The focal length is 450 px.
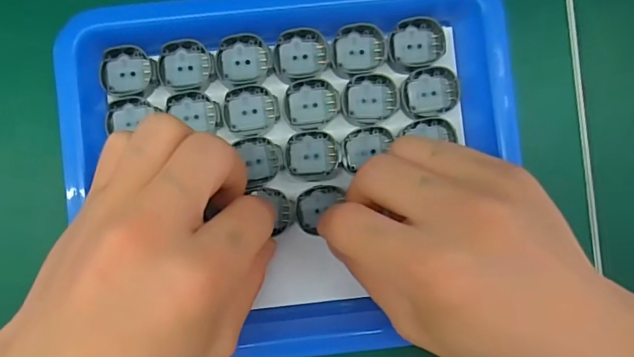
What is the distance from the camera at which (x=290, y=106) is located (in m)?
0.234

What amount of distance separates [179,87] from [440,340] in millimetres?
168

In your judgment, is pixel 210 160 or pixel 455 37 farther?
pixel 455 37

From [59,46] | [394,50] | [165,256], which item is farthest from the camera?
[394,50]

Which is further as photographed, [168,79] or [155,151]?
[168,79]

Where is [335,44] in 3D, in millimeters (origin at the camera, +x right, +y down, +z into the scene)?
(9, -69, 237)

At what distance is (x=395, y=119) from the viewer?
23.8 centimetres

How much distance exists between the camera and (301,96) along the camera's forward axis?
0.770 ft

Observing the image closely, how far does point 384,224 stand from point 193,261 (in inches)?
2.88

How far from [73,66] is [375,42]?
5.93 inches

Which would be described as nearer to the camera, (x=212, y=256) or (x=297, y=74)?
(x=212, y=256)

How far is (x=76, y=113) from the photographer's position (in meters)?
0.209

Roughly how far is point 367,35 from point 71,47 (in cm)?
14.7

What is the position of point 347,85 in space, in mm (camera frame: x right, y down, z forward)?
(15, -48, 237)

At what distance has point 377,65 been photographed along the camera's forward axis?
24.0 cm

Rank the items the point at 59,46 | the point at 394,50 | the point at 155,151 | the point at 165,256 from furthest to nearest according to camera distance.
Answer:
1. the point at 394,50
2. the point at 59,46
3. the point at 155,151
4. the point at 165,256

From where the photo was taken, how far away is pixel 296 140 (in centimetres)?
23.2

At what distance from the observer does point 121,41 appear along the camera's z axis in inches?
8.68

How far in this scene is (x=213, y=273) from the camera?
14.6cm

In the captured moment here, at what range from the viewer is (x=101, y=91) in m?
0.221

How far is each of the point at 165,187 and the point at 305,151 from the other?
0.303 ft

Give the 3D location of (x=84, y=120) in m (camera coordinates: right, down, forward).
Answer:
(-0.113, -0.028, 0.212)

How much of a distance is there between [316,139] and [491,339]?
0.397 ft
